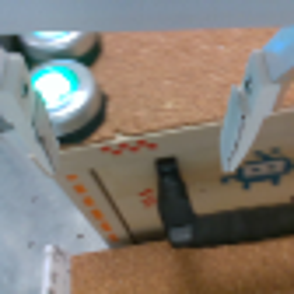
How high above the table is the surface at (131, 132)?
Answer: 0.0in.
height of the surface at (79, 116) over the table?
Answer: 1.0in.
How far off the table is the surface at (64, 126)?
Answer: 0.9in.
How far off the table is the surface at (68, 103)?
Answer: 1.3in.
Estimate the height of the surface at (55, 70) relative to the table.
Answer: 1.5in.
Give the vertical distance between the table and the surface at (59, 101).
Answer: 1.4in.
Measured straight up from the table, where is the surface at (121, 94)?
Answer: 0.0in.
